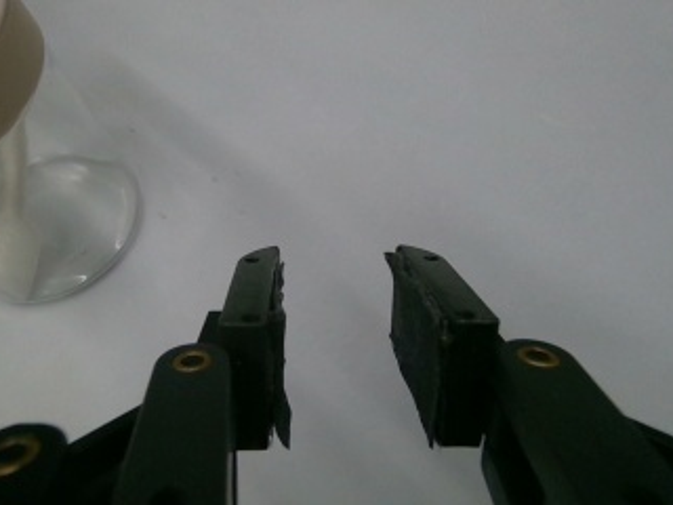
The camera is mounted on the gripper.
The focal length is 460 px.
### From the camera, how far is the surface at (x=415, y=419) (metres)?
0.156 metres

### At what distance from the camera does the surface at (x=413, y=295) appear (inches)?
3.5 inches

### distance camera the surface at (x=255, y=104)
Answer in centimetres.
21.8 centimetres

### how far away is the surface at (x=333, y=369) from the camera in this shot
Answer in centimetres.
16.3 centimetres

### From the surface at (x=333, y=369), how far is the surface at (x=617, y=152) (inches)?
6.1 inches

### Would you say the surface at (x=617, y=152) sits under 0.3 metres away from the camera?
yes

